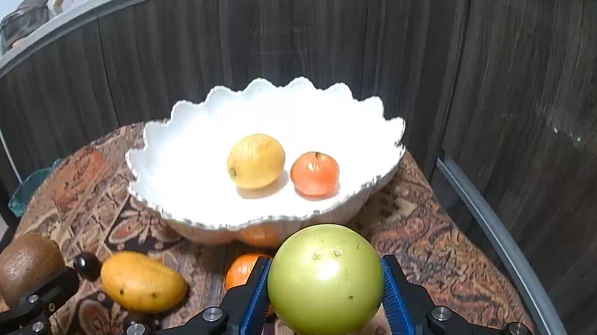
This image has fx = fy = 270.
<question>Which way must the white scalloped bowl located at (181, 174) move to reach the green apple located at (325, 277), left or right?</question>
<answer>right</answer>
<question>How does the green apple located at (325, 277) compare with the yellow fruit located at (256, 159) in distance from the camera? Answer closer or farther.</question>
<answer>closer</answer>
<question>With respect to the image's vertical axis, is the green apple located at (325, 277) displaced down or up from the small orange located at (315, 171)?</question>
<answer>down</answer>
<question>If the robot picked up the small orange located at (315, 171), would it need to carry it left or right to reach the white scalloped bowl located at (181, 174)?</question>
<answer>left</answer>
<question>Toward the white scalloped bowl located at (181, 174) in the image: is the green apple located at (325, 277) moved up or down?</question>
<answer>up</answer>
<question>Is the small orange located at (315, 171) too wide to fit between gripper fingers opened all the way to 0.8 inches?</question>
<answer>yes</answer>
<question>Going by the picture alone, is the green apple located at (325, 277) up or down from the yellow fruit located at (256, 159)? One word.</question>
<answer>down</answer>
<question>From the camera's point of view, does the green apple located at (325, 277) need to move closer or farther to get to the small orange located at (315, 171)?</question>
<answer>farther</answer>
